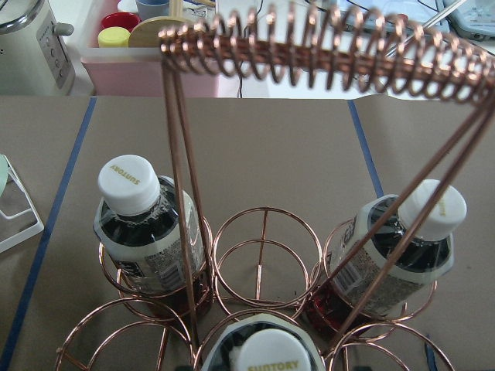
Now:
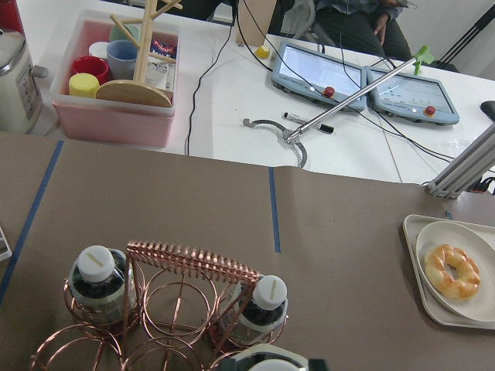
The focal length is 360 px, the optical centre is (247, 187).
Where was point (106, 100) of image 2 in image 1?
[140, 47]
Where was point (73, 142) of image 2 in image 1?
[108, 98]
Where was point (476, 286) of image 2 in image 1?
out of view
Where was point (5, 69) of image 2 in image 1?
[21, 21]
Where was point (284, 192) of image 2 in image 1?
[374, 127]
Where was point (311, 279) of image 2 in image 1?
hidden
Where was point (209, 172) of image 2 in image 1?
[273, 113]
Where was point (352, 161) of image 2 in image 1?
hidden
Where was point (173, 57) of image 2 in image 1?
[212, 1]
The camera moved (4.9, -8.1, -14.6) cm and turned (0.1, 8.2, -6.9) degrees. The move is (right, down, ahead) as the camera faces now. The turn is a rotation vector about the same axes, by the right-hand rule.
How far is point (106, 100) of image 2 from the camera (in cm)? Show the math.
Same point in image 1: (140, 47)
Lens distortion: small
Without the rotation = (140, 47) rotated by (-0.1, -8.2, 6.9) degrees = (100, 25)
Parallax in y = 25 - 100 = -75 px
Pixels from centre = 25 - 187 = -162 px
Depth = (focal length * move down - pixels from centre * move ahead) / parallax = (360 * (-8.1) - (-162) * (-14.6)) / (-75) = (-2916 - 2365.2) / (-75) = -5281.2 / (-75) = 70.4 cm
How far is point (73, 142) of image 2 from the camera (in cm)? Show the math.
Same point in image 1: (108, 98)
Lens distortion: small
Without the rotation = (108, 98) rotated by (-0.1, -8.2, 6.9) degrees = (58, 72)
Parallax in y = 72 - 142 = -70 px
Pixels from centre = 72 - 187 = -115 px
Depth = (focal length * move down - pixels from centre * move ahead) / parallax = (360 * (-8.1) - (-115) * (-14.6)) / (-70) = (-2916 - 1679) / (-70) = -4595 / (-70) = 65.6 cm
